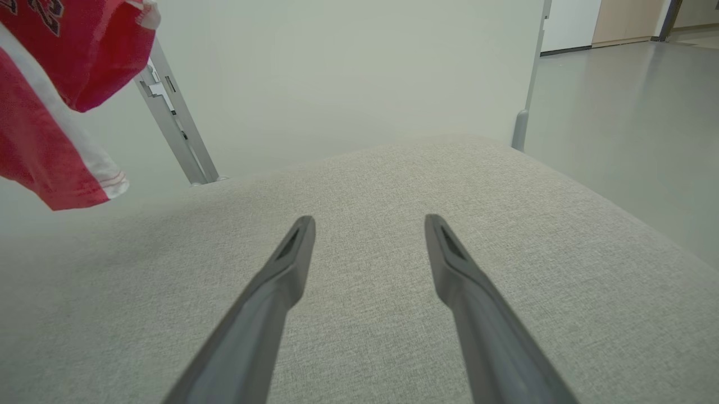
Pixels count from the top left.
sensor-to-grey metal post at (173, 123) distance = 0.648 m.
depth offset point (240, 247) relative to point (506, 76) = -0.506 m.
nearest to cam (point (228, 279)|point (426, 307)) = Point (426, 307).
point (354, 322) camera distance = 0.200 m.
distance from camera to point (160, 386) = 0.177 m.
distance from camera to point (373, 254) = 0.250 m.
